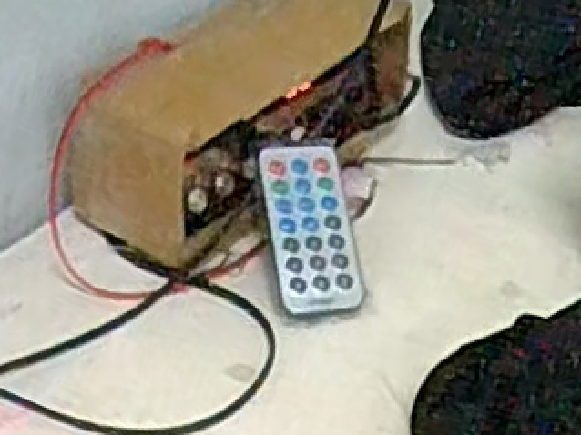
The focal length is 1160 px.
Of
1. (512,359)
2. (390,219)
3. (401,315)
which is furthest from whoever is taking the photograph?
(390,219)

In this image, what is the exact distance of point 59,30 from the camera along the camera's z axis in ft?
1.802

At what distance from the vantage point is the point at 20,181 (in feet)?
1.853

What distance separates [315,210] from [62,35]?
0.477 ft

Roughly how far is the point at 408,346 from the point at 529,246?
9.7 centimetres

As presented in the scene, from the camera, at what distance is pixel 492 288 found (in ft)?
1.802

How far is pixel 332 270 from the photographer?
1.752ft

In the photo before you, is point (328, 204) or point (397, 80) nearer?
point (328, 204)

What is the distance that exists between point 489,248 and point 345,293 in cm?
8.6

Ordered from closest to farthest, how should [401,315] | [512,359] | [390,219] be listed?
[512,359] < [401,315] < [390,219]

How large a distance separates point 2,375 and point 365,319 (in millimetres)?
161

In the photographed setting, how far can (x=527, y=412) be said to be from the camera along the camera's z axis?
1.526 ft

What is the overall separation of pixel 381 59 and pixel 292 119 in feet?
0.228

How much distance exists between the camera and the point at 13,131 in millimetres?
550

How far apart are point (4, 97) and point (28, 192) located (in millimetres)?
53

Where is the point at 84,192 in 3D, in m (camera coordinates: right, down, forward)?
(-0.101, -0.012, 0.572)

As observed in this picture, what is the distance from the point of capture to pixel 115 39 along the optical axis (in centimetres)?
58.0

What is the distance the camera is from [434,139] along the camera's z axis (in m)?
0.641

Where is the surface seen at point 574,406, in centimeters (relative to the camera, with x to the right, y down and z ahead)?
(11.5, 7.7, 46.8)

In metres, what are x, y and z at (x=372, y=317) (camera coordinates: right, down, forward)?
(0.037, 0.046, 0.529)

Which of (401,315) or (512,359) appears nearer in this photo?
(512,359)

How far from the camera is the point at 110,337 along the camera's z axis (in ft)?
1.699

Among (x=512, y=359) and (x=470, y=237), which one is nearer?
(x=512, y=359)
